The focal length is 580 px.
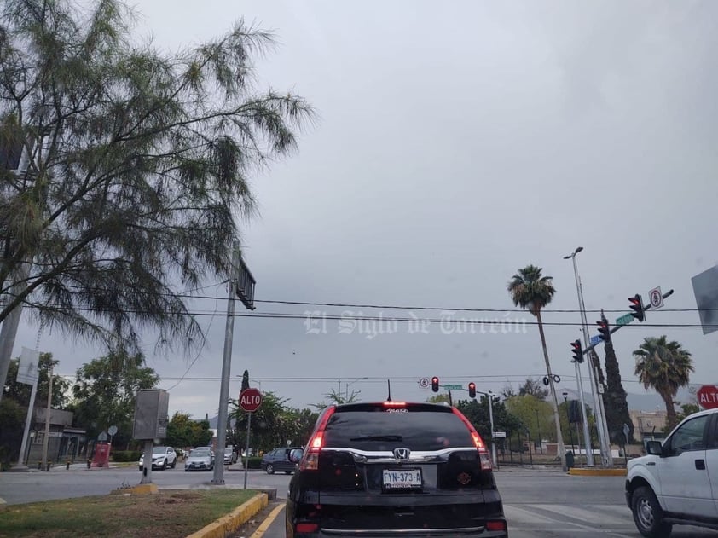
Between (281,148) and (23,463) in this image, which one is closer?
(281,148)

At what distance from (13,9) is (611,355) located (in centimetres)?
5816

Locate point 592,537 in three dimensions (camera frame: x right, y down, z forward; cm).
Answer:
(341, 393, 847)

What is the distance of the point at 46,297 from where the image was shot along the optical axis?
7.21m

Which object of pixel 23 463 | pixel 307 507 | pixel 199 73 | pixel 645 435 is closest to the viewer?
pixel 307 507

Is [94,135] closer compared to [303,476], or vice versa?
[303,476]

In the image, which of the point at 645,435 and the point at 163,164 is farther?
the point at 645,435

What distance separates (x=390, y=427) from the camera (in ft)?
15.7

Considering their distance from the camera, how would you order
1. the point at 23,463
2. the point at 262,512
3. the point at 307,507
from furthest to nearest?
the point at 23,463 → the point at 262,512 → the point at 307,507

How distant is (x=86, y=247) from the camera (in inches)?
273

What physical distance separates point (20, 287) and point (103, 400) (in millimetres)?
52903

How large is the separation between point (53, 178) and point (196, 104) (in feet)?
6.33

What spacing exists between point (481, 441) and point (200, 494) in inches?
369

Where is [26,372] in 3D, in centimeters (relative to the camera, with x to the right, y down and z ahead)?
(-1839, 571, 3203)

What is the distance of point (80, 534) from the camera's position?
7074 millimetres

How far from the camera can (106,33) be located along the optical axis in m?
7.10

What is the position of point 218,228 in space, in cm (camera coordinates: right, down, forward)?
(-180, -53, 744)

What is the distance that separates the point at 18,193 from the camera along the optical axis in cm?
616

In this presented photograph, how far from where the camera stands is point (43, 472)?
29.9 m

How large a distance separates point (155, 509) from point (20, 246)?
5190 mm

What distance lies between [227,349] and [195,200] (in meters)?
11.0

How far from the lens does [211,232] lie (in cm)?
743

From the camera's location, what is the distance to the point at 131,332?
24.4 feet
